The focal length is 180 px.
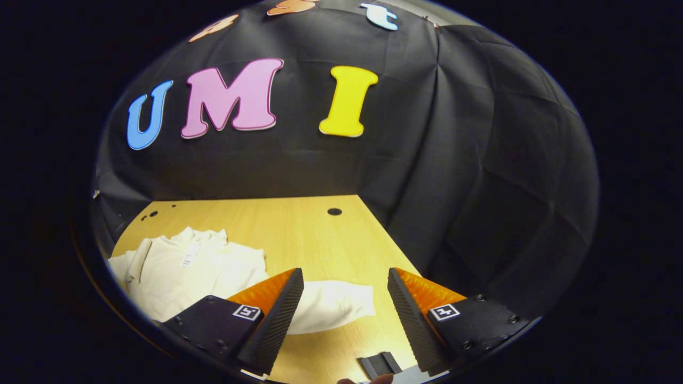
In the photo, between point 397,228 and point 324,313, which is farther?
point 397,228

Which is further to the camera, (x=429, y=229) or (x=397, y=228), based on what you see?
(x=397, y=228)

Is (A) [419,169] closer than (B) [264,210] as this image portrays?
No

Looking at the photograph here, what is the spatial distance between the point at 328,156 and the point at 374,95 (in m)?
0.326

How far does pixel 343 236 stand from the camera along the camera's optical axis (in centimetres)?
48.2

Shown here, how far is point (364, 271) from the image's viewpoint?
0.354 metres

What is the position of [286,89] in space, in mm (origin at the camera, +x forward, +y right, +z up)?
(436, -185, 398)

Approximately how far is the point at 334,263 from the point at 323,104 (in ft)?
1.827

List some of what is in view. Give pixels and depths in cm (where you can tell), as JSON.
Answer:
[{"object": "wooden table", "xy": [299, 224], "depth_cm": 52.3}, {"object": "garment", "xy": [187, 266]}]

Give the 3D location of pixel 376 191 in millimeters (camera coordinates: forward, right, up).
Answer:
(781, 159, 25)

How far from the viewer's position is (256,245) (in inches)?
15.92

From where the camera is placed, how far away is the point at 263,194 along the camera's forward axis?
2.125 feet

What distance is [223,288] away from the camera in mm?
236

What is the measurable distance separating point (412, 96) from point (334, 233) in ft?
2.249

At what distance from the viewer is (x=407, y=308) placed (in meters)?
0.079

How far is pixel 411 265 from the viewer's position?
0.374m

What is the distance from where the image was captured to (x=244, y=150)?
0.516 m

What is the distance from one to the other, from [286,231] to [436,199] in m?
0.566
